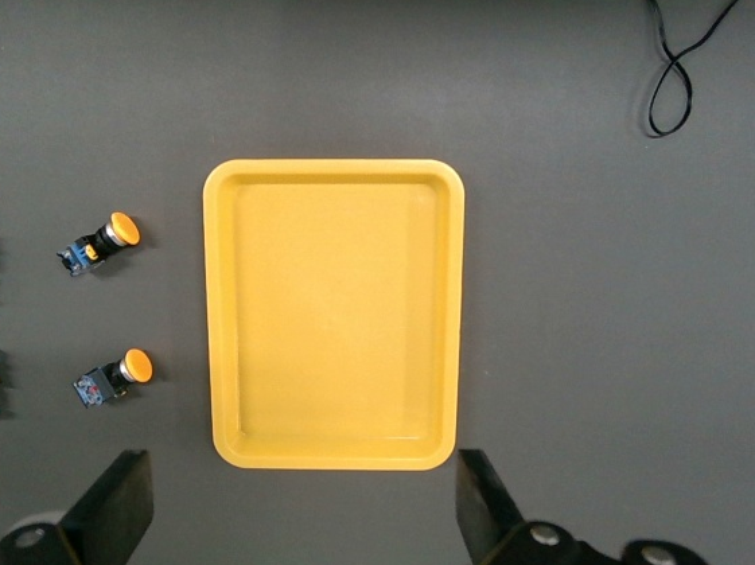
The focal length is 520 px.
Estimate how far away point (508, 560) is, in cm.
9.6
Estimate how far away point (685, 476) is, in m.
0.59
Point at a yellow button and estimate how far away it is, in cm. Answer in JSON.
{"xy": [125, 228], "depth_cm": 55.2}
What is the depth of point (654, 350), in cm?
57.3
